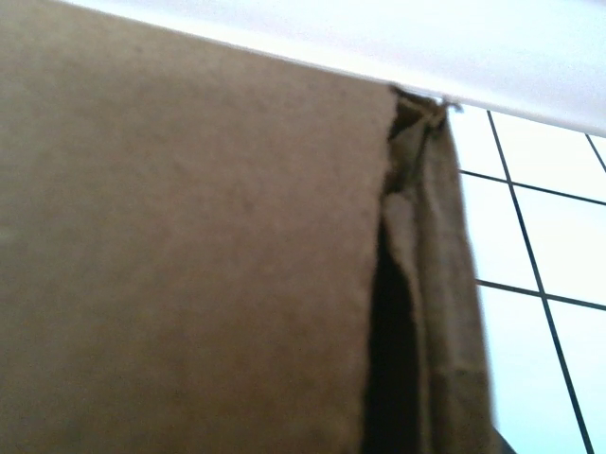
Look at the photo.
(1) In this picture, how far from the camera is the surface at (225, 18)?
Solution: roughly 35.1 centimeters
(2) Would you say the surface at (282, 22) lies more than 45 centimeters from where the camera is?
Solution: no
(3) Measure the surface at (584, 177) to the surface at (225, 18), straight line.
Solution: roughly 35.0 centimeters
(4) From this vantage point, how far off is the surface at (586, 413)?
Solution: roughly 19.0 centimeters
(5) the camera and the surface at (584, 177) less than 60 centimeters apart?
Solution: yes
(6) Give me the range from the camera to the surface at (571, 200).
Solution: roughly 29.2 centimeters
